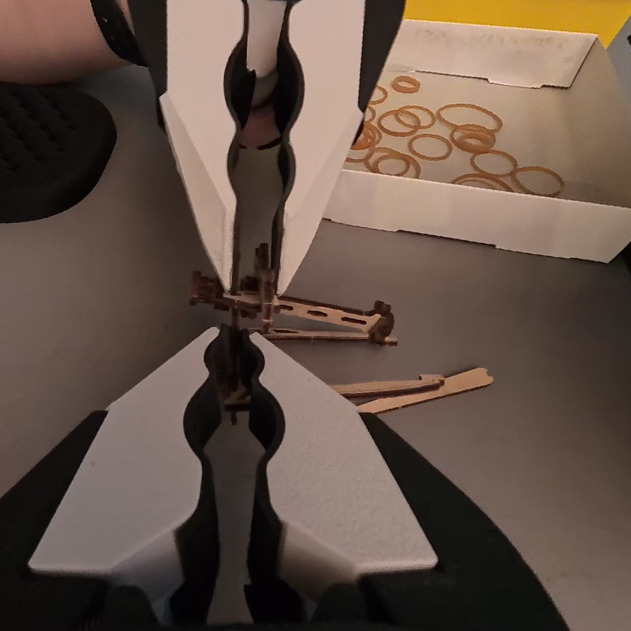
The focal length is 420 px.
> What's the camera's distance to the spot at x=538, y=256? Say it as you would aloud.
Two hundred sixty-three millimetres
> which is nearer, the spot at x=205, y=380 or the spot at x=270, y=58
The spot at x=205, y=380
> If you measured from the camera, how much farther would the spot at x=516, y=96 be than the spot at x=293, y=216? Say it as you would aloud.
Two hundred twenty-two millimetres
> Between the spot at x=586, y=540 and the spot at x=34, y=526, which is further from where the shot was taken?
The spot at x=586, y=540
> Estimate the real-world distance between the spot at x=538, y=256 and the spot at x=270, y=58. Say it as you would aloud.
One hundred seventy-five millimetres
